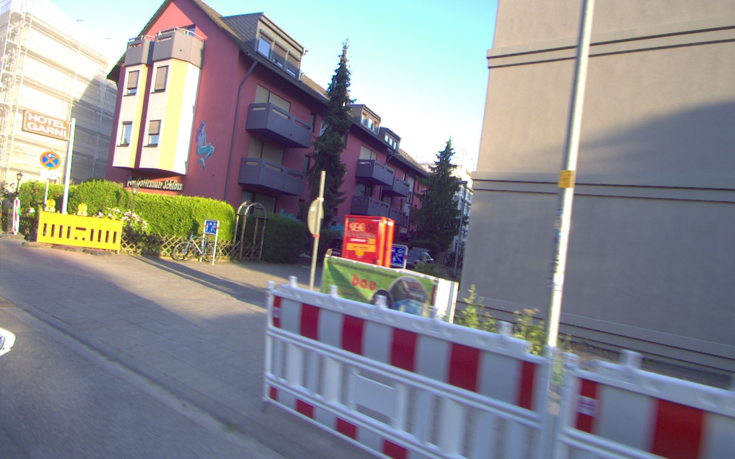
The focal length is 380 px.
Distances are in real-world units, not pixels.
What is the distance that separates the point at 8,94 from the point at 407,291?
110ft

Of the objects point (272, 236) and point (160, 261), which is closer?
point (160, 261)

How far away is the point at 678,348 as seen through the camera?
696 cm

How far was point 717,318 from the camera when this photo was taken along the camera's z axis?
676 centimetres

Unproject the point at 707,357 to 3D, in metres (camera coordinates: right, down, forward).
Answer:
(6.04, 2.01, 6.74)

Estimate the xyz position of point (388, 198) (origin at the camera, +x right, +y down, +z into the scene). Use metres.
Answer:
(1.89, -3.94, 37.12)

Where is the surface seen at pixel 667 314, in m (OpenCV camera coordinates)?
(5.64, 1.35, 7.14)

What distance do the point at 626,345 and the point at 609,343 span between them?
0.29 m

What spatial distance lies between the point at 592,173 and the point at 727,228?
239 cm

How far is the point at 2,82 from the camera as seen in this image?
2712 centimetres

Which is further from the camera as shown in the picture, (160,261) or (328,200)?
(328,200)

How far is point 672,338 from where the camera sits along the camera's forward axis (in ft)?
23.0

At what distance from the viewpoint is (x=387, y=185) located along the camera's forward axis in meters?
31.4

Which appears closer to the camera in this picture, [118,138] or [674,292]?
[674,292]

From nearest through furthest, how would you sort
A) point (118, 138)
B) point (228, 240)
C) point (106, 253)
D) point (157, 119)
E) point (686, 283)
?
point (686, 283)
point (106, 253)
point (228, 240)
point (157, 119)
point (118, 138)

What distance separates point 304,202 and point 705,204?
20637 millimetres

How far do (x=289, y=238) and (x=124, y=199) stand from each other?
6.56 m

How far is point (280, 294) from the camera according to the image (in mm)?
9238

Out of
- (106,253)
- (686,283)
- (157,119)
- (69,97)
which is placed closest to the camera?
(686,283)

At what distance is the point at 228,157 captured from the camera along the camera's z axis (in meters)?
19.1

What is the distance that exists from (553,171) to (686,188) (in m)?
2.30

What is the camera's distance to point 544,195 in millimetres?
8344

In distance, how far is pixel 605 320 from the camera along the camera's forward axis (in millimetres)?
7607
